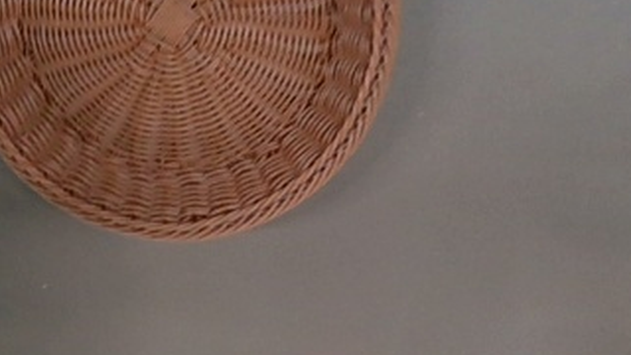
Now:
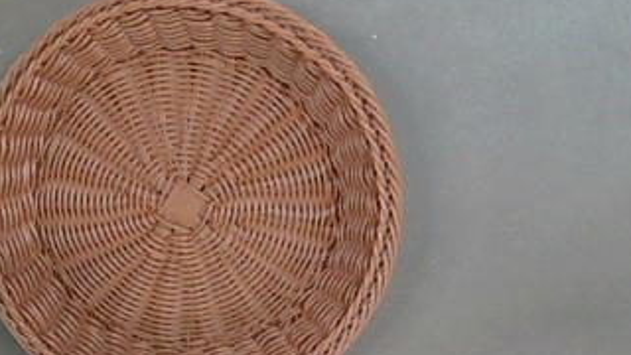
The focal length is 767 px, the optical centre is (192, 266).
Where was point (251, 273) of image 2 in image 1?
[233, 102]
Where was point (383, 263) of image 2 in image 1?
[366, 109]
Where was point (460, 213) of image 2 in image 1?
[456, 67]
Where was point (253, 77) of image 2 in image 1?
out of view
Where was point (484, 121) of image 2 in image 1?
out of view
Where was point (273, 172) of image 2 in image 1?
out of view
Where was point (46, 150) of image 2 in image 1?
out of view
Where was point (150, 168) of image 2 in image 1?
out of view
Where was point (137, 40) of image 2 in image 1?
out of view
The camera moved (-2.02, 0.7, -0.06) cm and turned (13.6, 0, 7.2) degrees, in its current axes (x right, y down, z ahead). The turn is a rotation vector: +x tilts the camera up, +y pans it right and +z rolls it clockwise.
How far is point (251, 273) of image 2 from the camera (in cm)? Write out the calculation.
Match in image 1: (233, 102)
Lens distortion: small
Without the rotation = (233, 102) rotated by (-13.6, 0, -7.2) degrees = (223, 282)
Parallax in x = 223 - 251 = -28 px
Pixels from centre = 223 - 192 = 31 px
Depth = (focal length · move right - pixels from centre · move ahead) / parallax = (767 · (-2.02) - 31 · (-0.06)) / (-28) = (-1549.34 - (-1.86)) / (-28) = -1547.48 / (-28) = 55.3 cm
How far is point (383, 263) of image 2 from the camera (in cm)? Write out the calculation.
Match in image 1: (366, 109)
Lens distortion: small
Without the rotation = (366, 109) rotated by (-13.6, 0, -7.2) degrees = (353, 273)
Parallax in x = 353 - 383 = -30 px
Pixels from centre = 353 - 192 = 161 px
Depth = (focal length · move right - pixels from centre · move ahead) / parallax = (767 · (-2.02) - 161 · (-0.06)) / (-30) = (-1549.34 - (-9.66)) / (-30) = -1539.68 / (-30) = 51.3 cm
